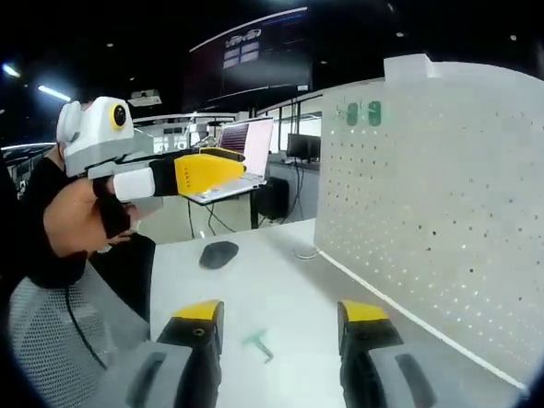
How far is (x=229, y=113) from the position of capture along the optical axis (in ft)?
17.06

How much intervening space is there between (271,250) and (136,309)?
336 millimetres

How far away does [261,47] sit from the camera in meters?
0.51

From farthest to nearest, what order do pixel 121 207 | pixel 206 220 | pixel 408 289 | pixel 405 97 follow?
pixel 206 220, pixel 408 289, pixel 405 97, pixel 121 207

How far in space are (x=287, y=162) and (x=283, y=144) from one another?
2216 millimetres

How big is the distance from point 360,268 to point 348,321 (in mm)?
298

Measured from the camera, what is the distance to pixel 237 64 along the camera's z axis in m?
0.57

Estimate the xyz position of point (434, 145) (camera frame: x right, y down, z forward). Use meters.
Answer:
(0.215, -0.081, 0.184)

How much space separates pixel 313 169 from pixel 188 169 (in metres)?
2.36

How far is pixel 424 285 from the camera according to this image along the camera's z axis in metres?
0.21

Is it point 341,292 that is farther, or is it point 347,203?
point 347,203

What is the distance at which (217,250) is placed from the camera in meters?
0.41

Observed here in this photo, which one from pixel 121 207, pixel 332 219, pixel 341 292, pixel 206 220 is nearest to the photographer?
pixel 121 207

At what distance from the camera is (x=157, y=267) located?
36.7cm

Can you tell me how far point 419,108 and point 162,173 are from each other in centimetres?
31.2

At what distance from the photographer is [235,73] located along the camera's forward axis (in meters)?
0.58

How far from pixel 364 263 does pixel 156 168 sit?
1.171 ft

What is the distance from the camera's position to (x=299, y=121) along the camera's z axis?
4804 millimetres

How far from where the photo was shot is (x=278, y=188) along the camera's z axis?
101.63 inches

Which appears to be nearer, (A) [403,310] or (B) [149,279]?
(A) [403,310]

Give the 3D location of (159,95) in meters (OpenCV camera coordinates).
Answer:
(-2.910, -2.822, 3.826)

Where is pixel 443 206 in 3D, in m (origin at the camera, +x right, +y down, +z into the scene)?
(0.226, 0.001, 0.183)

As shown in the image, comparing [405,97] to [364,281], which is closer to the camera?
[405,97]
